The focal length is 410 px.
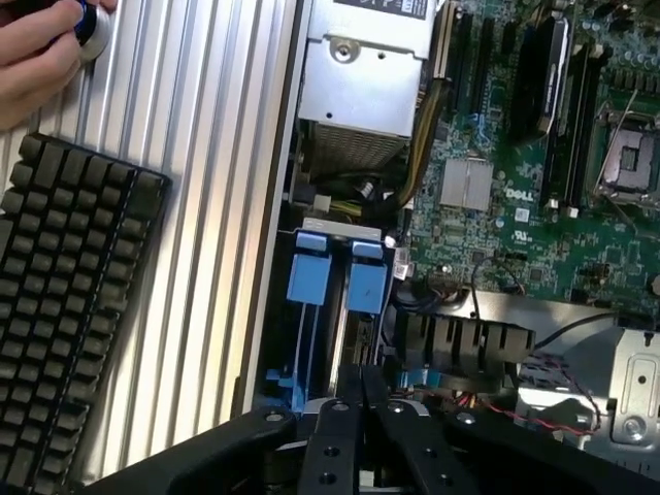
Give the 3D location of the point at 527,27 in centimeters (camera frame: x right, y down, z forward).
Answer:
(18.3, -20.7, 37.0)

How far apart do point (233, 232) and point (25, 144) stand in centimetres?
18.5

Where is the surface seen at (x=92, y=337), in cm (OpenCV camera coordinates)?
(-19.9, 7.2, 33.7)

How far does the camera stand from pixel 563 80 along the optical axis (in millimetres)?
305

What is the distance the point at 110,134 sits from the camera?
37.0 centimetres

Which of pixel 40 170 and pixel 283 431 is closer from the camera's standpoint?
pixel 283 431

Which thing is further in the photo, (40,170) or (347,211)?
(40,170)

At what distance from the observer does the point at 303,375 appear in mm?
261

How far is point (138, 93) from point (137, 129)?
3.3cm

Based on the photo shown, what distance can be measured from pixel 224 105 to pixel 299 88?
190 millimetres

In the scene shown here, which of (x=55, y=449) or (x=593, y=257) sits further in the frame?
(x=593, y=257)

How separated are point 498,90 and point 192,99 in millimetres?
284

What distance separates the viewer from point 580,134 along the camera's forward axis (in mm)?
369

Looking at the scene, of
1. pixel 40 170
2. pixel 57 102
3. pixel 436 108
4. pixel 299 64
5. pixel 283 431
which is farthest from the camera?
pixel 57 102

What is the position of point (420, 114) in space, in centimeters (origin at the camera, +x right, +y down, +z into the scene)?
(6.5, -9.8, 28.8)

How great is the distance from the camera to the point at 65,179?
334 mm

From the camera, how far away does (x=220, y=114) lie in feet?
1.242

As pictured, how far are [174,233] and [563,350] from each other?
38.8cm

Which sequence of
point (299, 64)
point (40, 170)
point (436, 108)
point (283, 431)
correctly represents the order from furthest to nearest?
1. point (40, 170)
2. point (436, 108)
3. point (299, 64)
4. point (283, 431)

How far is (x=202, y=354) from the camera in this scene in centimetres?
38.4

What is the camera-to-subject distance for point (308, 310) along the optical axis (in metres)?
0.258

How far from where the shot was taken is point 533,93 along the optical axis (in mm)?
323

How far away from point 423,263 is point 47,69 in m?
0.341
